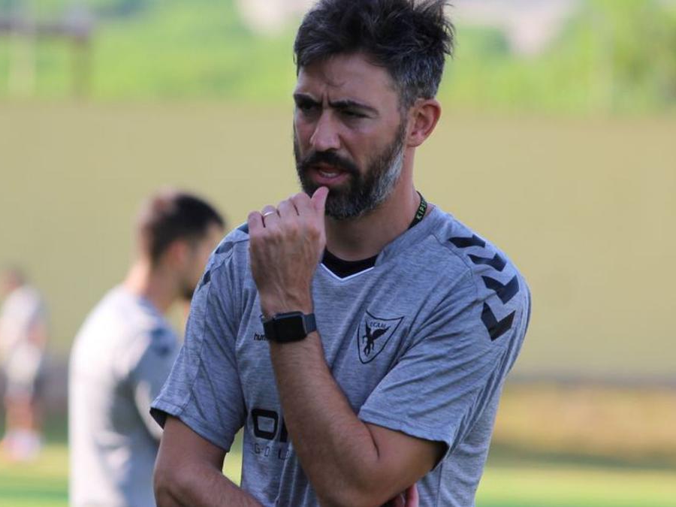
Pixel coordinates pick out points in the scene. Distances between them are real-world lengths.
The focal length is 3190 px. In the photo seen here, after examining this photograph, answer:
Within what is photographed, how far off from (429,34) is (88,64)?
47120 millimetres

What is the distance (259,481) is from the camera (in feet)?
22.7

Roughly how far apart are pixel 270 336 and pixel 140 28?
54.3 meters

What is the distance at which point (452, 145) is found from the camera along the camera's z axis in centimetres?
4654

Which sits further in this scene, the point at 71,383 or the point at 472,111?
the point at 472,111

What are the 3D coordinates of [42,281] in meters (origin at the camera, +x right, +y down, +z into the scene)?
(-4.29, 0.40, 46.32)

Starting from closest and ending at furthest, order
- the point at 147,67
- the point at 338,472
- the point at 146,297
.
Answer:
the point at 338,472 < the point at 146,297 < the point at 147,67

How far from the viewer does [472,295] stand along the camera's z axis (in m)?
6.77

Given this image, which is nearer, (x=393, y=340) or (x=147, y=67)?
(x=393, y=340)

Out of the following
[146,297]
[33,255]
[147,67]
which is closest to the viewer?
[146,297]

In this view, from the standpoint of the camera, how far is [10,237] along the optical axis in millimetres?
46477

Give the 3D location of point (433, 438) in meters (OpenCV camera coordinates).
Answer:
(0.20, 0.38, 6.60)

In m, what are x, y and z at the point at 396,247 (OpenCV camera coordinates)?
(0.13, -0.01, 6.96)

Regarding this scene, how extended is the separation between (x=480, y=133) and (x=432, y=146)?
75cm

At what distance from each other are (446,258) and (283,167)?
131 feet

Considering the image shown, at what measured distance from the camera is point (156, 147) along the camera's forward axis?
154ft

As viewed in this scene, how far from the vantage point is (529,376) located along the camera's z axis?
4558 cm

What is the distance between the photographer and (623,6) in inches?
2060

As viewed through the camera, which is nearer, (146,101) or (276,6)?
(146,101)

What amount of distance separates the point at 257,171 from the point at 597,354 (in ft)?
18.6

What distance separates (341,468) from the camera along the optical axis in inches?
253

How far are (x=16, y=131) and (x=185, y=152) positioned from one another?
2506 millimetres

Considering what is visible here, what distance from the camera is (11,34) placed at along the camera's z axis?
51.9 m
